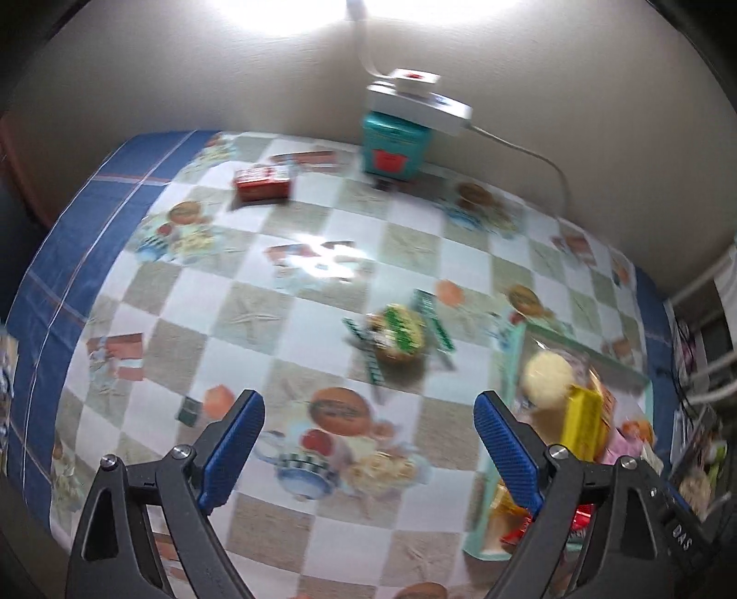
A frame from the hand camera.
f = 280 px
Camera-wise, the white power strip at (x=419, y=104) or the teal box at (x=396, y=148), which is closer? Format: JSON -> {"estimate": "white power strip"}
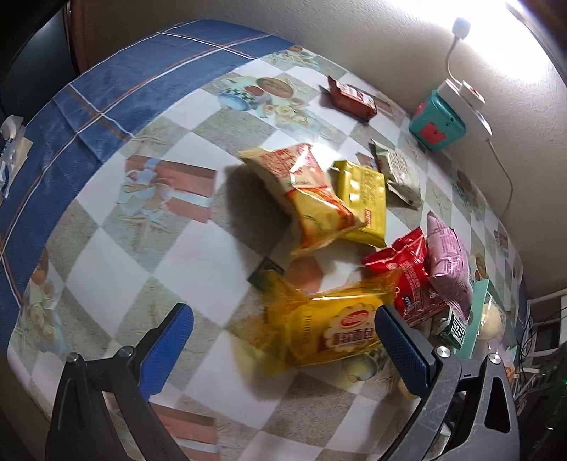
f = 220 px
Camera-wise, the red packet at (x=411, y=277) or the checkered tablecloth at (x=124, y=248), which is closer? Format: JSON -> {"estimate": "checkered tablecloth"}
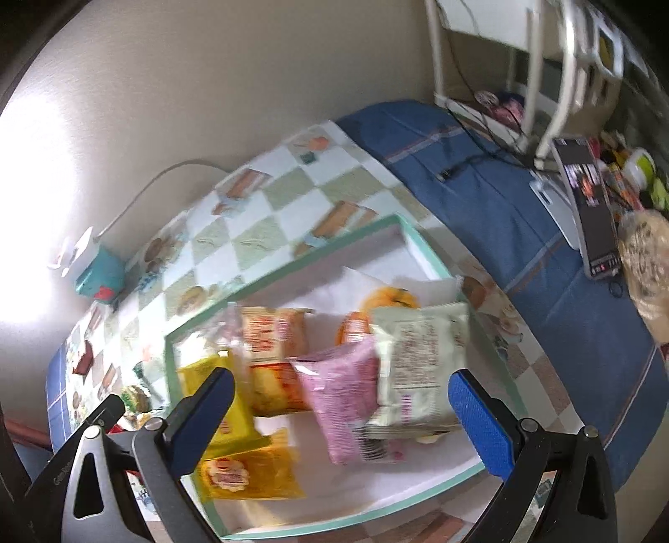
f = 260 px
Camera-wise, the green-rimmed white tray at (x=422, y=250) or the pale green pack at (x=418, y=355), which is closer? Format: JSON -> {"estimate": "pale green pack"}
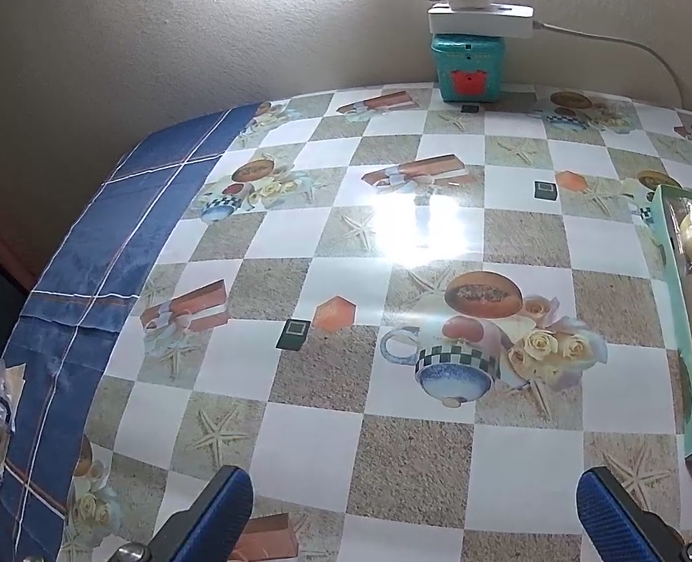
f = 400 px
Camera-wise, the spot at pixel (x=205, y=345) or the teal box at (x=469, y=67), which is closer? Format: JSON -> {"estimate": "spot at pixel (x=205, y=345)"}
